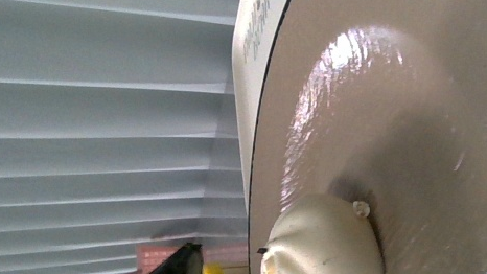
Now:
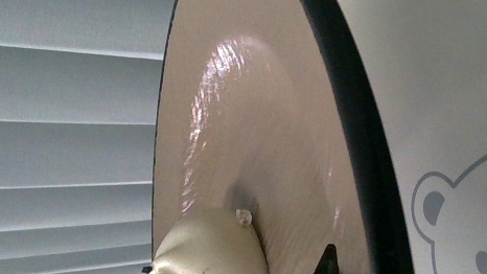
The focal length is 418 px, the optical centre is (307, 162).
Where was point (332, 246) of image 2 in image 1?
on the gripper
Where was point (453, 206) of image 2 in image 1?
out of view
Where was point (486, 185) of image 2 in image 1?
out of view
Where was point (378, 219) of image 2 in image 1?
on the gripper
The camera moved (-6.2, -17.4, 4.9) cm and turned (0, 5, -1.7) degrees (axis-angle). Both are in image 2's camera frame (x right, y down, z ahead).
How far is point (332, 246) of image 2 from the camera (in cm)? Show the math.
Same point in image 1: it moves with the camera, so can't triangulate
Depth: about 9.3 cm
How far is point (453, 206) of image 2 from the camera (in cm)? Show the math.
Same point in image 1: out of view, so can't triangulate
Depth: about 18.3 cm
